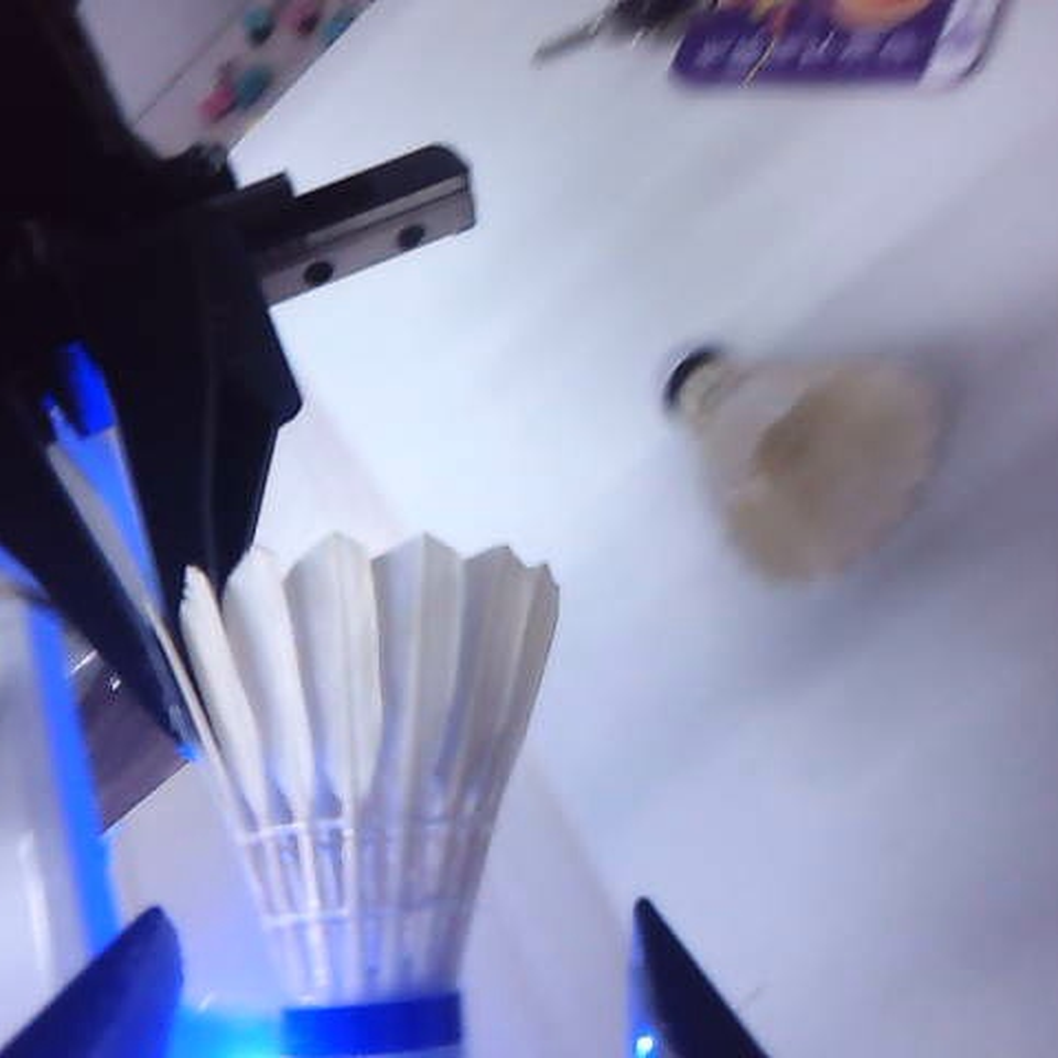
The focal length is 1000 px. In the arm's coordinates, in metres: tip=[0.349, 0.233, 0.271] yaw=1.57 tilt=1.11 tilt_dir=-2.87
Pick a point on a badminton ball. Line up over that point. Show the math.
Badminton ball: pixel (816, 450)
Going straight down, the gripper lands at: (849, 1011)
Gap right in the image ≈ 0.016 m, ignoring height (the point only appears left of the landing spot because of the viewpoint)
Gap up in the image ≈ 0.139 m
Image right, in the arm's axes = (cos(yaw), sin(yaw)) = (cos(1.57), sin(1.57)) = (0.001, 1.000)
Image up, in the arm's axes = (-sin(yaw), cos(yaw)) = (-1.000, 0.001)
Move = gap right × image right + gap up × image up = 0.016 × (0.001, 1.000) + 0.139 × (-1.000, 0.001) = (-0.139, 0.016) m
Goal = tip + move = (0.349, 0.233) + (-0.139, 0.016) = (0.210, 0.249) m
Length of the move = √((-0.139)² + 0.016²) = 0.140 m
Lined up to begin with (within 0.02 m)? 0.140 ≥ 0.02, so no
